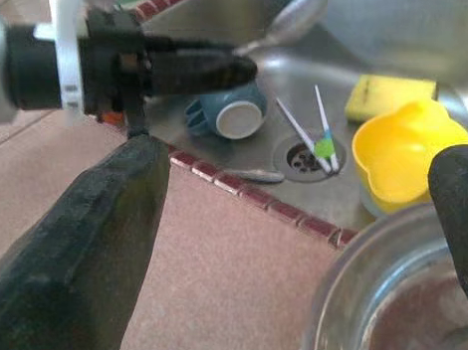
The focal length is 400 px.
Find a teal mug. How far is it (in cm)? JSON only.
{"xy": [231, 114], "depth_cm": 45.4}
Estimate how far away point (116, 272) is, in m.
0.068
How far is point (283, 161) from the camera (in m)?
0.460
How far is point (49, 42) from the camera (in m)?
0.210
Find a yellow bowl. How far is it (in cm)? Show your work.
Location: (395, 146)
Edge pixels: (360, 176), (466, 131)
Size in the image = √((466 - 360)² + (176 - 131)²) = 115 px
True size ≈ 10.6 cm
Depth = focal length × true size / size in the image = 400 × 10.6 / 115 = 36.9 cm
